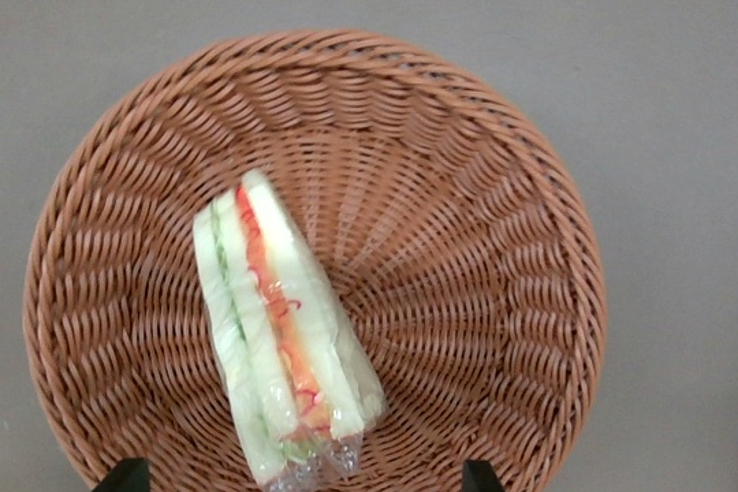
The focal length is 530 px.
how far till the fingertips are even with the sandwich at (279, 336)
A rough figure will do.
The sandwich at (279, 336): 0.06 metres.

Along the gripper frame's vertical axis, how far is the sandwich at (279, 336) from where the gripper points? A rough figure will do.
The gripper should go 0.03 metres up.

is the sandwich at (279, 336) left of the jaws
Yes.

